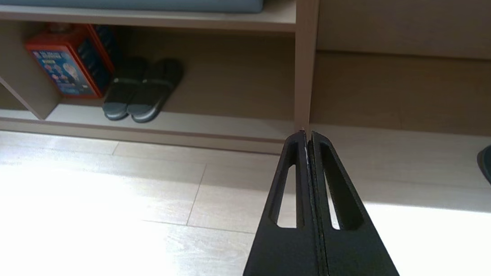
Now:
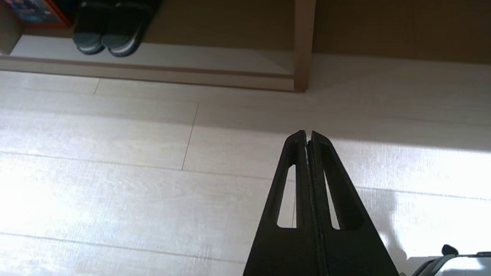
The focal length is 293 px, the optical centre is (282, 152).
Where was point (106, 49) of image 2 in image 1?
[130, 116]
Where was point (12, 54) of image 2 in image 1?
[47, 119]
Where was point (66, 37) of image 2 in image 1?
[97, 106]
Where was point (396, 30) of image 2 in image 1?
[383, 105]
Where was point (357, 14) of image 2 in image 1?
[348, 92]
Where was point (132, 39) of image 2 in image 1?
[153, 109]
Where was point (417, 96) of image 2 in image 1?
[404, 161]
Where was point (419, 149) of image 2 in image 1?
[409, 208]
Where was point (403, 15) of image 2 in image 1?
[388, 94]
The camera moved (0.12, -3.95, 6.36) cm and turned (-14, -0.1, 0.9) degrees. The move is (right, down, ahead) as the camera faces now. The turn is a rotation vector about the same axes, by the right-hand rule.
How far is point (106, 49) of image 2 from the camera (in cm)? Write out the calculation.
In image 1: (130, 116)
Lens distortion: small
With the camera's turn undone = (130, 116) rotated by (14, 0.1, -0.9) degrees = (120, 42)
Disparity in x = 120 − 106 = 14 px
Pixels from centre = 120 − 282 = -162 px
Depth = (focal length × move right − pixels from centre × move ahead) / disparity = (293 × 0.12 − (-162) × 6.36) / 14 = (35.16 − (-1030.32)) / 14 = 1065.48 / 14 = 76.1 cm
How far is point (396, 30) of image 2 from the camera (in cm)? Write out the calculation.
In image 1: (383, 105)
Lens distortion: small
With the camera's turn undone = (383, 105) rotated by (14, 0.1, -0.9) degrees = (390, 25)
Disparity in x = 390 − 396 = -6 px, too small to triangulate
Depth ≈ 86.0 cm
